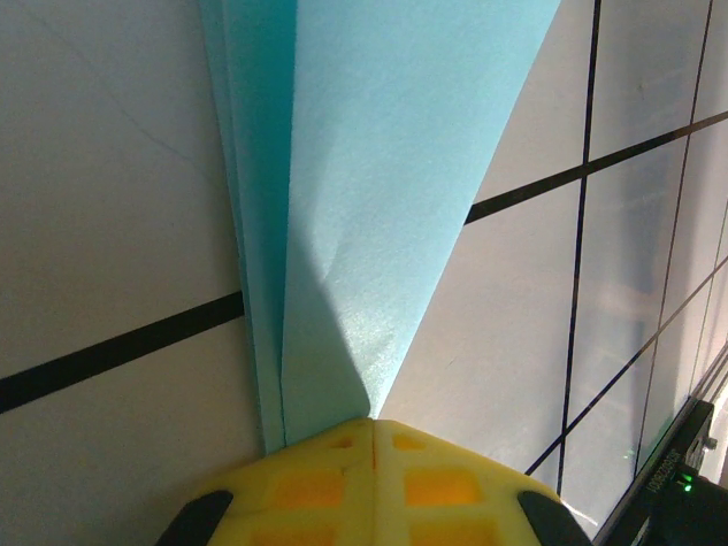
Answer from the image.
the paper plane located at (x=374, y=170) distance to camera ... 7.9cm.
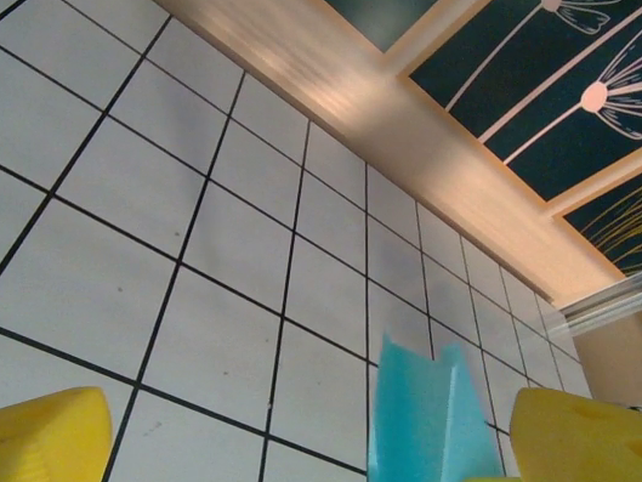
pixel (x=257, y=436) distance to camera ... 33.1cm.
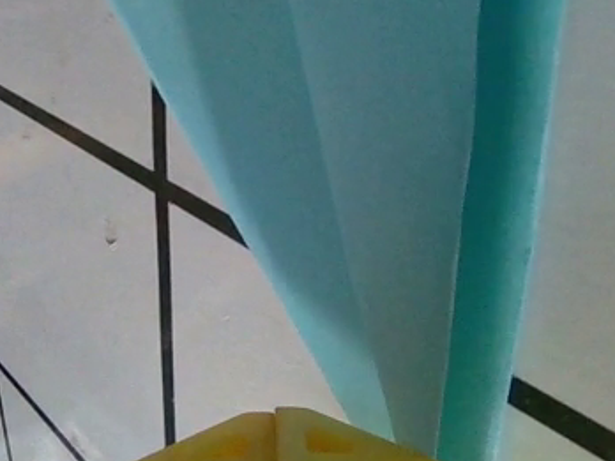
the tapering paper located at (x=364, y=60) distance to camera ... 7.6cm.
